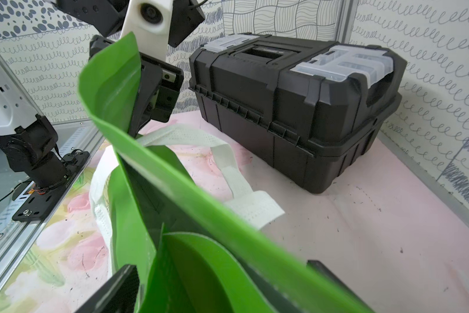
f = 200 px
Input: Before approaching the black toolbox at x=290, y=104, how far must I move horizontally and vertically to be lined up? (in centimeters) A rough figure will do. Format: JSON Positive means right and up.
Output: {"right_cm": 10, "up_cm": 3}
Input: How far must I push the gripper forward so the fingertips line up with the black toolbox at x=290, y=104? (in centimeters) A rough figure will do. Format: JSON
Output: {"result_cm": 24}
